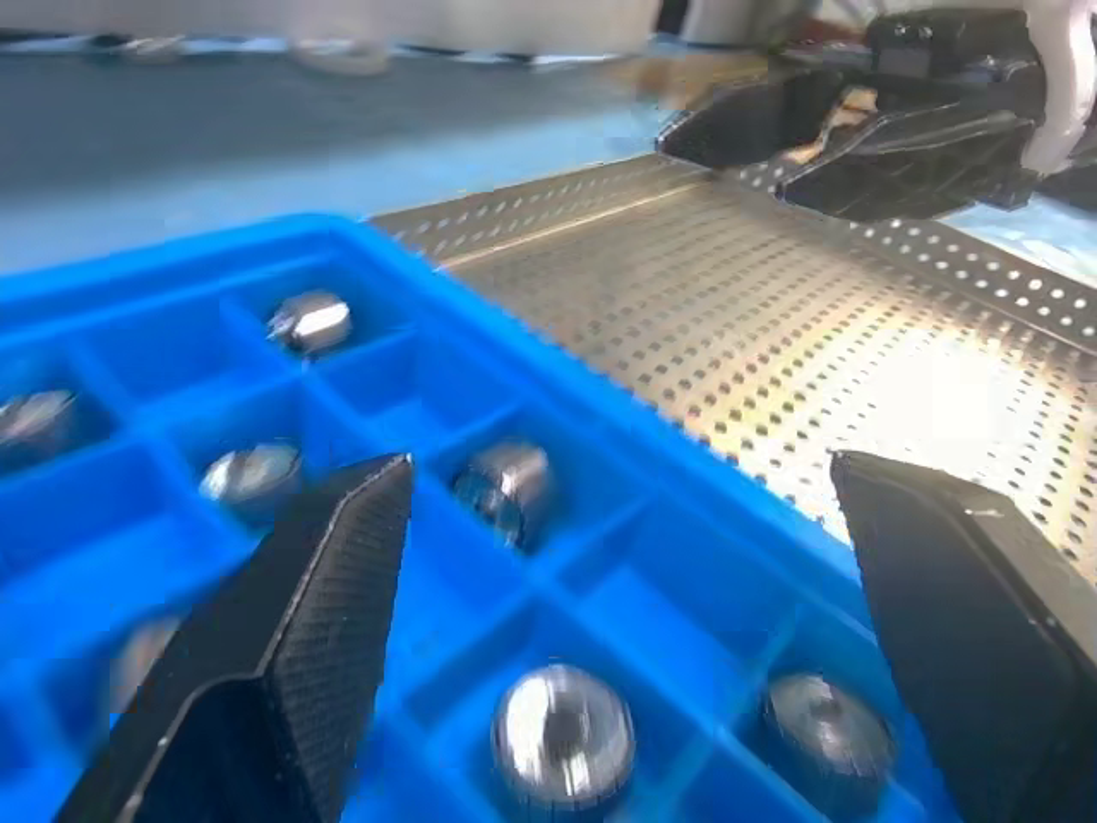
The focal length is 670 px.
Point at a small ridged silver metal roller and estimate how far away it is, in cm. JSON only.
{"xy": [561, 727], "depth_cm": 15.6}
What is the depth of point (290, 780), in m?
0.064
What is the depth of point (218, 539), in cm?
17.5
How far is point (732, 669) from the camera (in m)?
0.199
